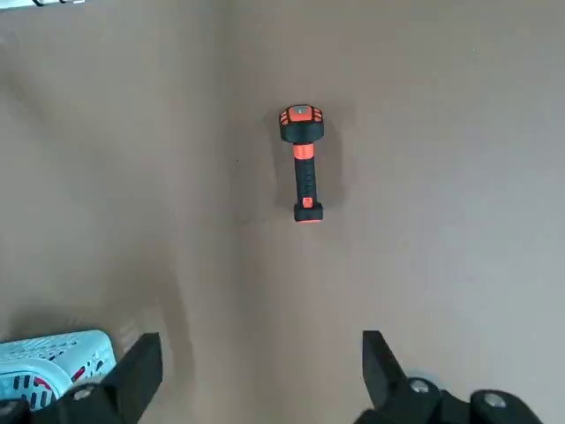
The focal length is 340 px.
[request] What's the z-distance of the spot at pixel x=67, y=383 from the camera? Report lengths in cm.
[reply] About 49.4 cm
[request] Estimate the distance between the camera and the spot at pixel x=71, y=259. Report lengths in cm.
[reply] About 65.1 cm
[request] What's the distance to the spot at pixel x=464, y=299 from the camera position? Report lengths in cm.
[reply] About 62.7 cm
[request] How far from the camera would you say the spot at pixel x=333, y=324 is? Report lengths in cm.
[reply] About 64.6 cm
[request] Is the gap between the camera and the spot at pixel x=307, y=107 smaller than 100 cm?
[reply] Yes
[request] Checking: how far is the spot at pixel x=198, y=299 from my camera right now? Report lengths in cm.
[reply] About 65.1 cm
